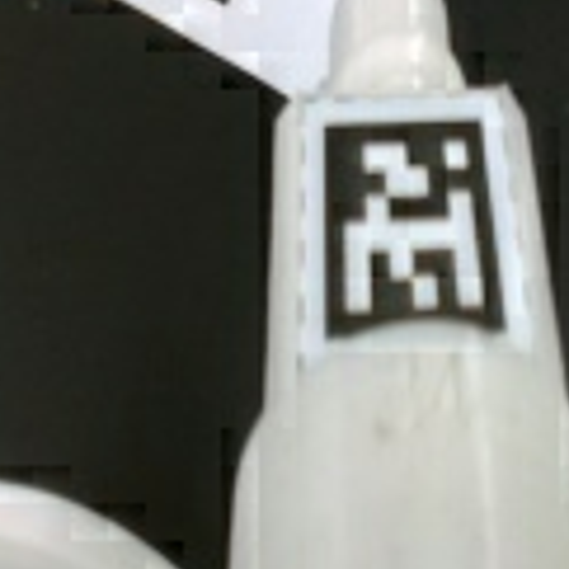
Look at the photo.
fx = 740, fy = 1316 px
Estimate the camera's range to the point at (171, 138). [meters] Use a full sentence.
In camera coordinates, the point at (171, 138) has a depth of 0.210 m.
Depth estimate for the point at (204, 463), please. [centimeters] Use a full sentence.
The estimated depth of the point at (204, 463) from the camera is 18.0 cm.
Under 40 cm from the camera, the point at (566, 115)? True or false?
True.
